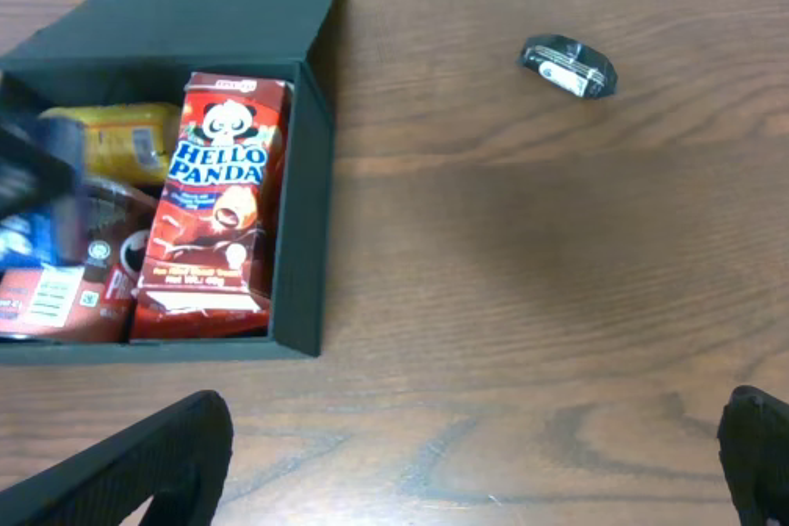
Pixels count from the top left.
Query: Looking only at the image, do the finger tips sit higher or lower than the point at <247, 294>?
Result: The finger tips are lower in the image.
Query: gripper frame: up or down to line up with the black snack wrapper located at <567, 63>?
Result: Shift up.
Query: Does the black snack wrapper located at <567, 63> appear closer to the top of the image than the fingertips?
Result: Yes.
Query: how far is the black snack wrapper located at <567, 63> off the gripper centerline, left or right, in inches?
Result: Estimate: 2.9 in to the right.
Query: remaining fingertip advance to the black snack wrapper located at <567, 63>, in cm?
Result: Around 34.6 cm forward.
